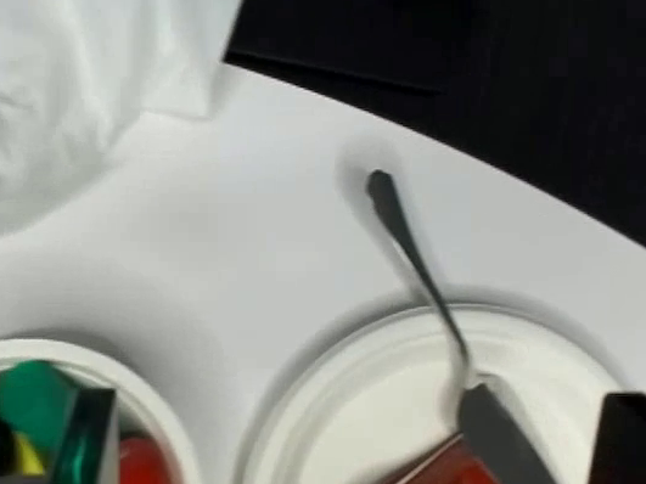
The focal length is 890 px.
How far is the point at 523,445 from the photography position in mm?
456

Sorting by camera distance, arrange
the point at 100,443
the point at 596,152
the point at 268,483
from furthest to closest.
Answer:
the point at 596,152 > the point at 268,483 > the point at 100,443

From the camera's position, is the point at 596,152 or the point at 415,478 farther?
the point at 596,152

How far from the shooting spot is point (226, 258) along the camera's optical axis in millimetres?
449

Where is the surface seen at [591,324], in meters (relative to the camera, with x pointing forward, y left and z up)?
(0.486, -0.137, -0.044)

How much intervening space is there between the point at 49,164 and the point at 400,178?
178mm

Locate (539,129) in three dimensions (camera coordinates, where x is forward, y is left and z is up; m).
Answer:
(1.260, -0.280, 0.146)

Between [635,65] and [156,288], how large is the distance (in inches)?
39.95

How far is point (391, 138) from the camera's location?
473 millimetres

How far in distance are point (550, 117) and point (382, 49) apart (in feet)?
2.737

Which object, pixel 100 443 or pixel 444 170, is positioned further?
pixel 444 170

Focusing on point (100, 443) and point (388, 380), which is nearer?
point (100, 443)

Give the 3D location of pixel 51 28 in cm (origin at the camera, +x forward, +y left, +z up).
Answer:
(40.7, 12.5, 9.9)

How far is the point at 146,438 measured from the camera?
386 mm

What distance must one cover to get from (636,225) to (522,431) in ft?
2.870

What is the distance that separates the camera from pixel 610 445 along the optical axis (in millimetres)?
163

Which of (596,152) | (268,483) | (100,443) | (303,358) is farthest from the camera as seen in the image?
(596,152)

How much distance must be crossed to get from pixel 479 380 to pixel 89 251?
205 mm

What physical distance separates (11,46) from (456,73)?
224 millimetres

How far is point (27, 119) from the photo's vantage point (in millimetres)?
398

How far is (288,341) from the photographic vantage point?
45.2 centimetres

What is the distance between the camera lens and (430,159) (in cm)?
47.7

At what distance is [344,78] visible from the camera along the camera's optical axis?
1.566 feet
